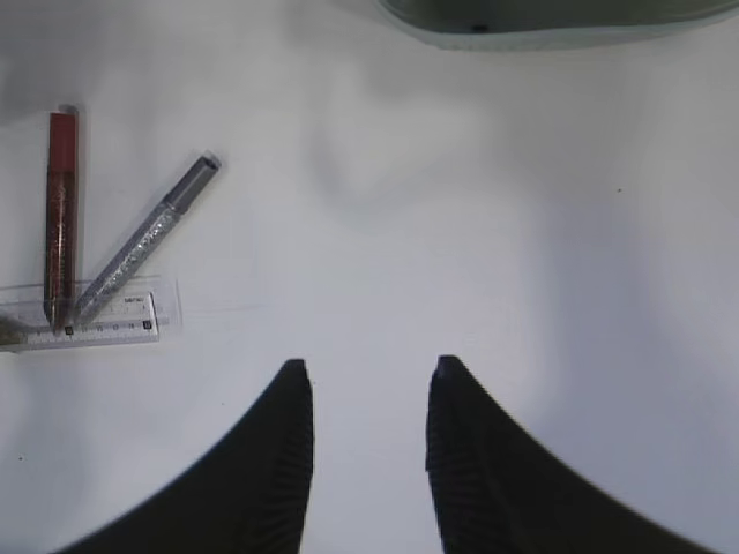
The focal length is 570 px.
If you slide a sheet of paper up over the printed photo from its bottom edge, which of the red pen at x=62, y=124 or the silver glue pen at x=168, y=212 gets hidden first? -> the silver glue pen
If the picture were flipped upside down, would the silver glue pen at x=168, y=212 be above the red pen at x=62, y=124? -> yes
